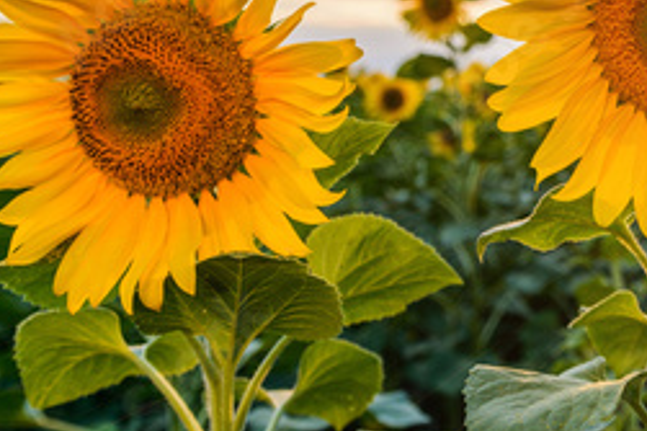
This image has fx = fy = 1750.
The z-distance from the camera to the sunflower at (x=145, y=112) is 90.7 centimetres.
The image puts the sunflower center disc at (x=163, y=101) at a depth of 90.4 centimetres.
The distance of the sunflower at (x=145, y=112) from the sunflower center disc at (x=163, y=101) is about 1.2 centimetres.
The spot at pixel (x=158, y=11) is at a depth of 89.2 centimetres.
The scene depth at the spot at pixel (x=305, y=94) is 88.6 centimetres.
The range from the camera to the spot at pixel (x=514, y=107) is 91.0 centimetres.
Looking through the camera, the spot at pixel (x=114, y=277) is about 90.0 centimetres away.
